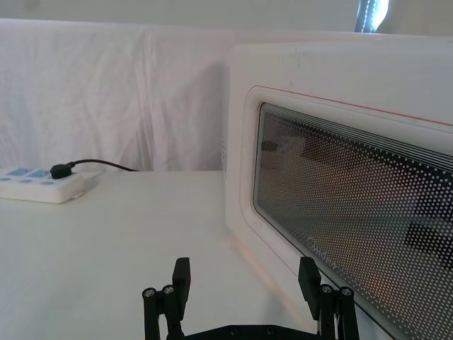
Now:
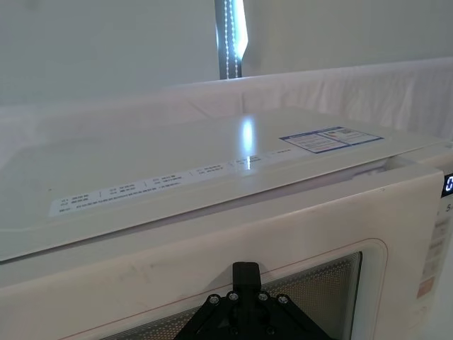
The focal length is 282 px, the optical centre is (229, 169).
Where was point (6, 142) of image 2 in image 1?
[213, 48]
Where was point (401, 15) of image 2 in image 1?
out of view
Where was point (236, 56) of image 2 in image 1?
[371, 25]
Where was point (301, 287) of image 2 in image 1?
hidden
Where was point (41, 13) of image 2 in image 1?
out of view
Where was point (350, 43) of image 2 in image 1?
out of view
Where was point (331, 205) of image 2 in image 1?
out of view
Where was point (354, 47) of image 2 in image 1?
out of view
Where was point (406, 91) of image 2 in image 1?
out of view
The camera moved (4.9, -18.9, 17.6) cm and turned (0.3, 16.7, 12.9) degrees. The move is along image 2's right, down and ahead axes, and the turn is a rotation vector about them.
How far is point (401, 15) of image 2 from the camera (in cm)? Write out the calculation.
In image 1: out of view, so can't triangulate
Depth ≈ 90.9 cm
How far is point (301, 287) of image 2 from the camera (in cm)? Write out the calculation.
In image 1: hidden, so can't triangulate
Depth ≈ 20.0 cm
